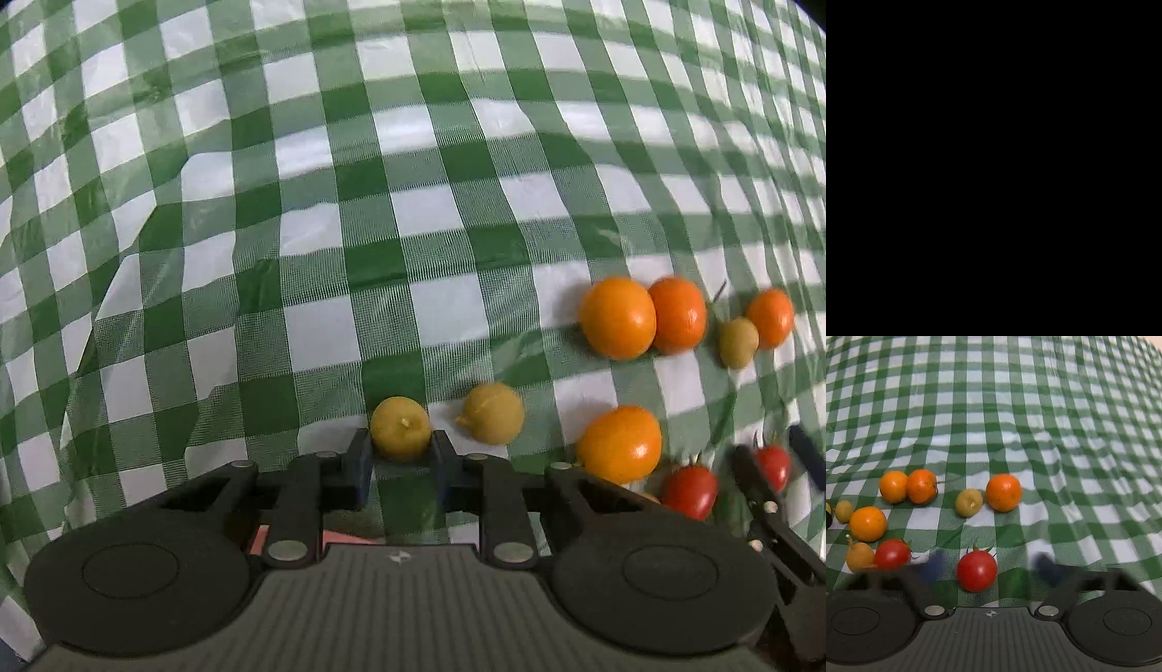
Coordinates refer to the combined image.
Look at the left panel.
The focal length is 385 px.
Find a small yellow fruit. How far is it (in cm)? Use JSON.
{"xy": [400, 425], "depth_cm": 14.1}
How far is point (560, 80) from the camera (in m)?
0.196
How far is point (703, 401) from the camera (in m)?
0.160
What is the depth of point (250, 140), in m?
0.199
